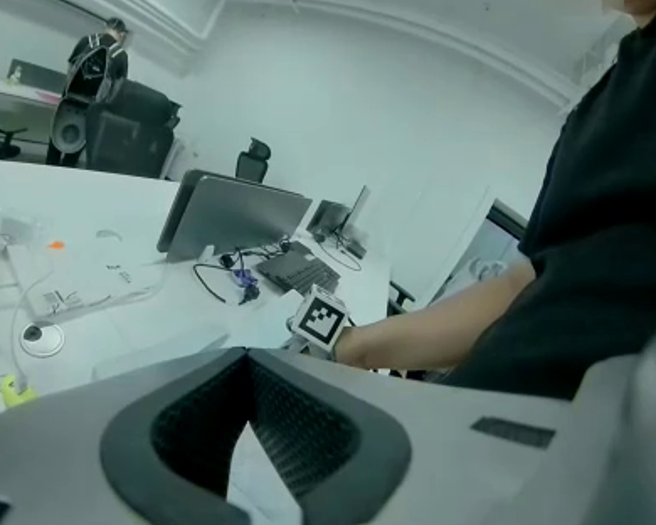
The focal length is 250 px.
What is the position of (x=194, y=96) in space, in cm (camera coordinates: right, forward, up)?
(-174.8, 272.0, 232.9)

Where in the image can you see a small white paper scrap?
(268, 524)

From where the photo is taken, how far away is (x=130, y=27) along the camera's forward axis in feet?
5.342

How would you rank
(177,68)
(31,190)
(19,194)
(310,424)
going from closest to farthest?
(310,424), (19,194), (31,190), (177,68)

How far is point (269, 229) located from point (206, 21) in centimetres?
350.5

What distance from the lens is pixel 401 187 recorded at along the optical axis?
244.7 centimetres

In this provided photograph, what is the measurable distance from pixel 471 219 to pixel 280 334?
2355mm

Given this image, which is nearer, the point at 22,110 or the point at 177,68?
the point at 22,110

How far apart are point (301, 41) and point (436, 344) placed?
10.897 ft

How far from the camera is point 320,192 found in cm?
262.4

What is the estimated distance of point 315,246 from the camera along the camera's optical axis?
152.8 centimetres

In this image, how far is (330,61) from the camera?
7.636ft

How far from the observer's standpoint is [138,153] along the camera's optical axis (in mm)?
940

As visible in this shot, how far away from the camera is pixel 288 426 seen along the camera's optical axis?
3.39 inches

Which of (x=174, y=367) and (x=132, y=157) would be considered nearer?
(x=174, y=367)

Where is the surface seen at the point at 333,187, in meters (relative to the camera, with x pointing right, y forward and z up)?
(0.081, 2.582, 0.761)

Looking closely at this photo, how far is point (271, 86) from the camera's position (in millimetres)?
2505

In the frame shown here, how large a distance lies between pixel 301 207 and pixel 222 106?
2.588 meters
